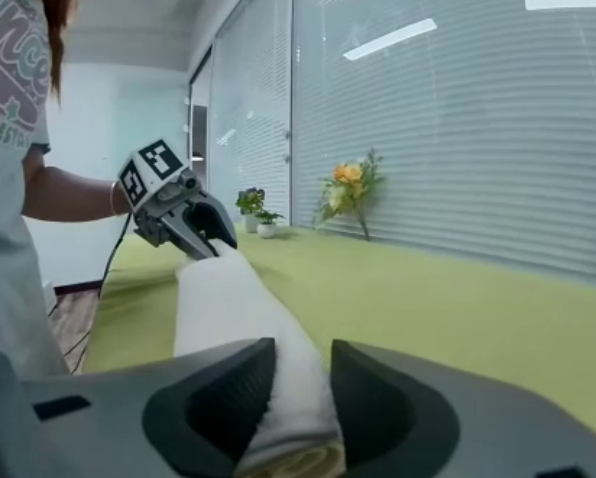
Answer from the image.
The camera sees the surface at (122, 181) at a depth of 26.2 cm.
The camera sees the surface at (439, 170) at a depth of 44.0 cm.
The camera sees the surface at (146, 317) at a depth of 21.4 cm.
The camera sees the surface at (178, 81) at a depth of 204.2 cm.
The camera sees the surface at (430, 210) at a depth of 47.1 cm.
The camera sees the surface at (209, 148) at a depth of 161.3 cm.
